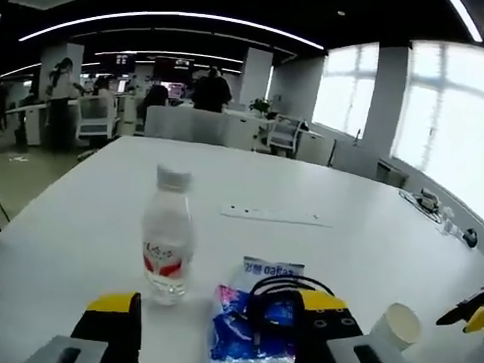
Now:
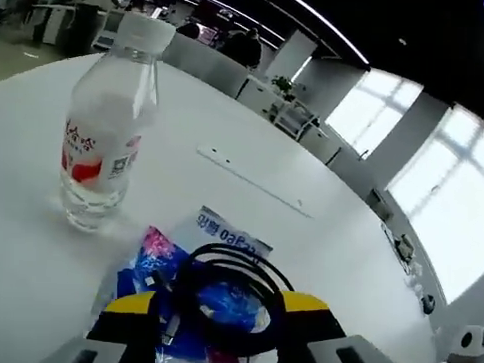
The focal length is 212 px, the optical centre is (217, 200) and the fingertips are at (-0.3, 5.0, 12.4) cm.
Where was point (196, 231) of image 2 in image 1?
[247, 276]
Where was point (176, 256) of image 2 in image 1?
[241, 297]
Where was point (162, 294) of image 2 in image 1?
[243, 323]
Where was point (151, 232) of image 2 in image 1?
[219, 288]
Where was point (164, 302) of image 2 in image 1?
[246, 327]
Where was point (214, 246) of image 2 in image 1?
[263, 281]
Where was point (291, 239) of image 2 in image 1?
[318, 250]
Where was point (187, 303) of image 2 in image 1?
[260, 322]
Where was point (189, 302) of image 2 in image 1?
[261, 321]
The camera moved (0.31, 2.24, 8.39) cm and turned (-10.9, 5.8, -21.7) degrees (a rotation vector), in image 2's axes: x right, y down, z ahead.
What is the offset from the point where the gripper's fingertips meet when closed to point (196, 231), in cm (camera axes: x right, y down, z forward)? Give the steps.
In image 1: (247, 276)
Lens distortion: small
With the camera's turn undone = (247, 276) rotated by (10.9, -5.8, 21.7) degrees = (204, 235)
Parallax in x = 204 - 196 = 8 px, too small to triangulate
Depth by eye ~ 23.0 cm
Right of the camera = (x - centre x) * depth / focal length = (196 - 217) * 23.0 / 212 = -2.3 cm
Down from the camera = (y - centre y) * depth / focal length = (231 - 200) * 23.0 / 212 = 3.4 cm
From the fingertips = (right, down, depth) - fingertips = (-2.3, 3.4, 23.0) - (-0.3, 5.0, 12.4) = (-2.0, -1.6, 10.6) cm
Between the fingers? no
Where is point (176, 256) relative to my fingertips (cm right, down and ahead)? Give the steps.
In image 1: (241, 297)
Lens distortion: too large to triangulate
Depth by eye ~ 17.4 cm
Right of the camera ~ -3.5 cm
Down from the camera ~ 4.7 cm
From the fingertips = (right, down, depth) - fingertips = (-3.5, 4.7, 17.4) - (-0.3, 5.0, 12.4) = (-3.2, -0.3, 5.0) cm
Between the fingers? no
